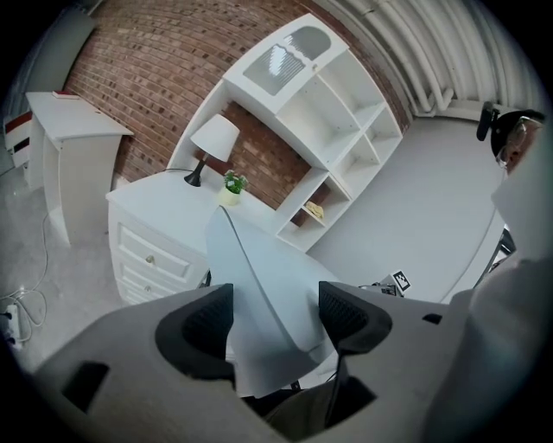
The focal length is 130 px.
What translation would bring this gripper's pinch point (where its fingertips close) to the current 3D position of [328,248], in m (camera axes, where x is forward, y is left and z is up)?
(1.028, -0.466, -0.203)

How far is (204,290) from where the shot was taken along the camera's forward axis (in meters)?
0.06

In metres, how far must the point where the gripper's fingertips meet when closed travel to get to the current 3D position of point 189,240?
0.37

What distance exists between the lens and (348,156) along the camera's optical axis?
88.6 centimetres

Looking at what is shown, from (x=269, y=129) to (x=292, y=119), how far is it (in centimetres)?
16.6

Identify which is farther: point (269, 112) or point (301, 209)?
point (301, 209)

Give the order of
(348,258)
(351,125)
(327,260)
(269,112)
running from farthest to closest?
(327,260), (348,258), (351,125), (269,112)

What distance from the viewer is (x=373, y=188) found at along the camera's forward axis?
3.324 ft

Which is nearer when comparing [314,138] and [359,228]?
[314,138]

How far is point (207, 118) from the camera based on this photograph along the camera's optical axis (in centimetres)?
53.2

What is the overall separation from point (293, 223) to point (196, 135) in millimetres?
885

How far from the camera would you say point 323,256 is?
1138 millimetres

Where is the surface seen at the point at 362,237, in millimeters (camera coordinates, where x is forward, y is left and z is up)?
(923, -676, -132)

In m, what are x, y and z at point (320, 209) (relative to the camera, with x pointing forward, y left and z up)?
(0.818, -0.278, 0.072)

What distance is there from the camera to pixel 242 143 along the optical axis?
78.0cm

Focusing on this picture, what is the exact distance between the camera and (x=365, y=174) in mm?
792

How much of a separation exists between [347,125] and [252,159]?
65.7cm

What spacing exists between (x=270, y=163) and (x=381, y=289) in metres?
0.91

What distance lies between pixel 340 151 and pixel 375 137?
57.0 centimetres

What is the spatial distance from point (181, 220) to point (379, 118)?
51.80 inches

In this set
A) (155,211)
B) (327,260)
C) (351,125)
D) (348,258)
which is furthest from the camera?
(327,260)

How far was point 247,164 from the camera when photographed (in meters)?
0.86

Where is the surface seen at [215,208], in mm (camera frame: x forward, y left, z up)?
(595, 297, 58)

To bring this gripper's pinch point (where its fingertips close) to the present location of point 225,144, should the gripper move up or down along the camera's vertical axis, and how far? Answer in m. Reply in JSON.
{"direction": "up", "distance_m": 0.408}

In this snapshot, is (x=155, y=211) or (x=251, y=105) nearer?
(x=155, y=211)

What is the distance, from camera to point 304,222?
1.07m

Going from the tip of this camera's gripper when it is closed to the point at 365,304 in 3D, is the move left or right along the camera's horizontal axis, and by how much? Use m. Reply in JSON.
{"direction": "right", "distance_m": 0.033}
